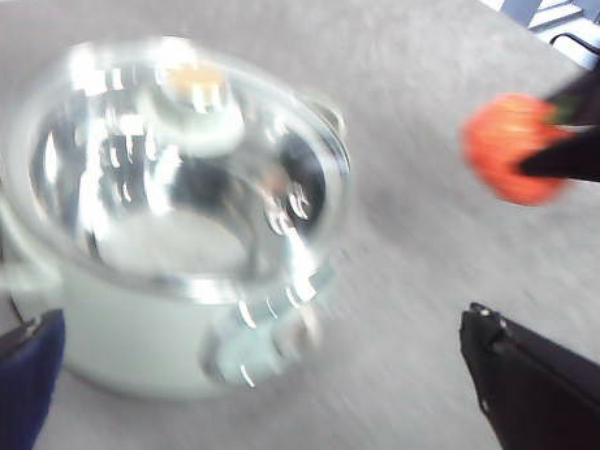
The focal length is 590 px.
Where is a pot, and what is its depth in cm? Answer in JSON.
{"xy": [154, 285], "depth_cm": 32.7}
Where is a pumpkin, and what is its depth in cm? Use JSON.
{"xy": [504, 147], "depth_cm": 42.0}
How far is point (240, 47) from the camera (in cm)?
78.1
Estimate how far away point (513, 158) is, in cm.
41.6
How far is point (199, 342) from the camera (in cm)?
35.4
